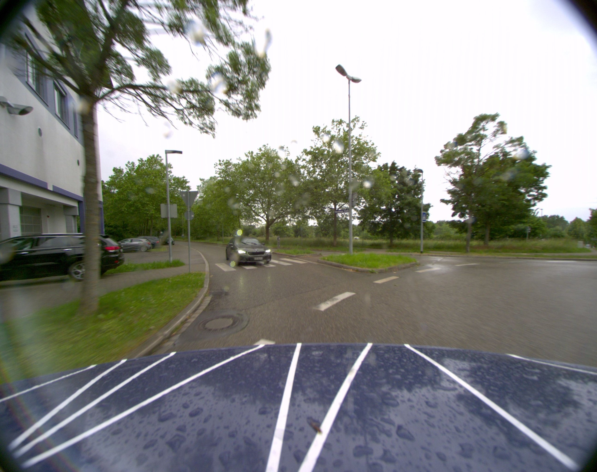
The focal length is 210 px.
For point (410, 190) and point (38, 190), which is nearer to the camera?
point (38, 190)

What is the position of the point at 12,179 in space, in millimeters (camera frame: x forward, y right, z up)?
(10435, -14294, 2926)

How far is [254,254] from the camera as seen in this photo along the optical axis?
10.7m

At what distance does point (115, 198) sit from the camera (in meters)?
27.8

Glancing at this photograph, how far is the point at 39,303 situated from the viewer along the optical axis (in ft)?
17.6

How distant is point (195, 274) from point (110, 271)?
9.92ft

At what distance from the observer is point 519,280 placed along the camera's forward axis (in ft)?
23.4

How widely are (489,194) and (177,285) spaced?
18.2 meters

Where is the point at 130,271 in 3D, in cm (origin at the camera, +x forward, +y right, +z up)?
(966, -779, -153)

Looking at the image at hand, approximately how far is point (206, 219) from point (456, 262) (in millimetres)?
48157

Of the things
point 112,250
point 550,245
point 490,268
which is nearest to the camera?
point 112,250

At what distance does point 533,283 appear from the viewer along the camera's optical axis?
6.75 m

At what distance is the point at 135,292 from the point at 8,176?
37.3ft

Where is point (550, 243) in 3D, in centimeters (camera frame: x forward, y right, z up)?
(1841, 2206, -41)

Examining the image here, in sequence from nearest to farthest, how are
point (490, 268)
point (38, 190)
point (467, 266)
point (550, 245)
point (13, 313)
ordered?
1. point (13, 313)
2. point (490, 268)
3. point (467, 266)
4. point (38, 190)
5. point (550, 245)

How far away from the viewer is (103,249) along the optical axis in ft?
25.2

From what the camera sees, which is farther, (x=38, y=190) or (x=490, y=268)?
(x=38, y=190)

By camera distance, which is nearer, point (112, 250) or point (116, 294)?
point (116, 294)

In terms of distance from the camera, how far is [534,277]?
25.2 feet

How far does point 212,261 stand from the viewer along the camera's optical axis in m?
14.0

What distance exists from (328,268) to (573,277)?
8.81 m

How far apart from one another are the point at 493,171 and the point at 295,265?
15843 millimetres

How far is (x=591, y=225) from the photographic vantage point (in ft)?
132
